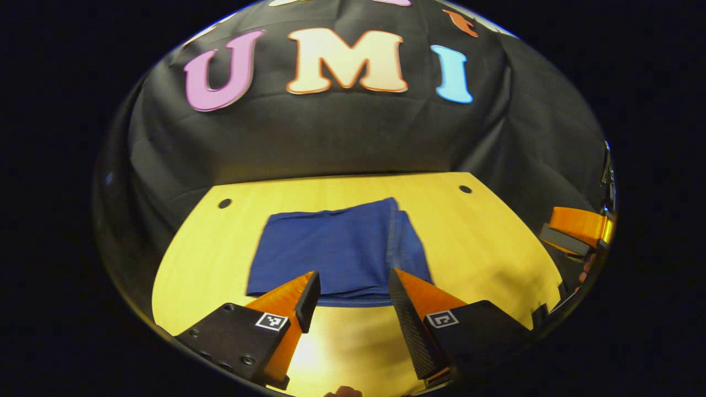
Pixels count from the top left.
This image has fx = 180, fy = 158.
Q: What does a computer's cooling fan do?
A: It moves air through the computer to carry heat away from its parts.
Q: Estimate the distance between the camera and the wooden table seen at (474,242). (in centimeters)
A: 34.7 cm.
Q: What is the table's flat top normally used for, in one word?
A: Support
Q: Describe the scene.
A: A folded blue cloth lies on a light yellow wooden table, with two black and orange gripper fingers reaching toward it. Behind the table hangs a dark cloth with colourful letters on it. The view is round and distorted, with black around the edges.
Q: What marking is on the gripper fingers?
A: Black and white square tags
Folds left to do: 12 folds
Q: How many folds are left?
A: 12 folds
